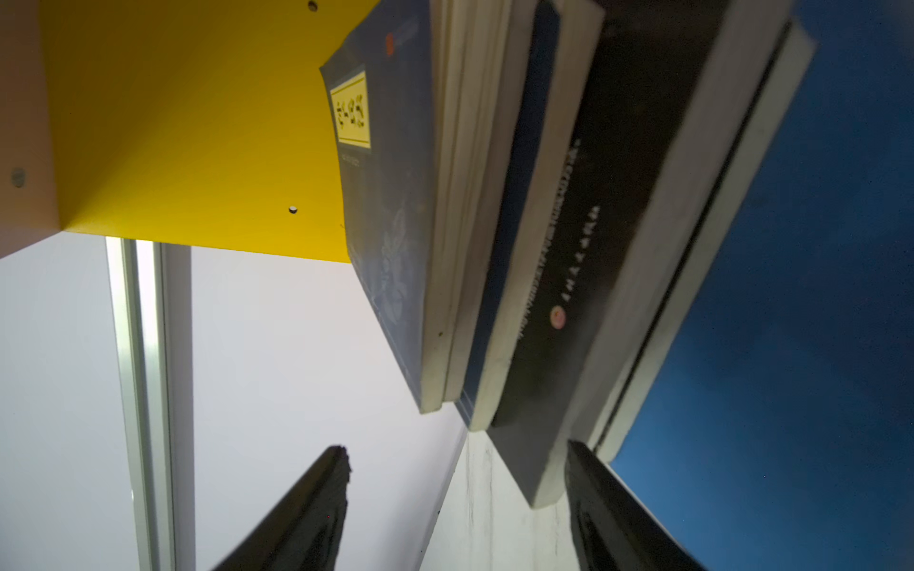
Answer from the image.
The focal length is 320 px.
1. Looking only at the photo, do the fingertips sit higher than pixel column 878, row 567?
Yes.
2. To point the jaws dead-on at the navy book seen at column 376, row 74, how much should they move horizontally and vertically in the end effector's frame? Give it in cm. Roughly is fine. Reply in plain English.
It's 3 cm left and 10 cm up in the gripper's frame.
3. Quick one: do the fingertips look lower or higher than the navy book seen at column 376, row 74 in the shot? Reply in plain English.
In the shot, the fingertips appear lower than the navy book seen at column 376, row 74.
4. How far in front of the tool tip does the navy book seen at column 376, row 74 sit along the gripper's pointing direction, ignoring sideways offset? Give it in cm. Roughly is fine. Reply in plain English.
About 9 cm.
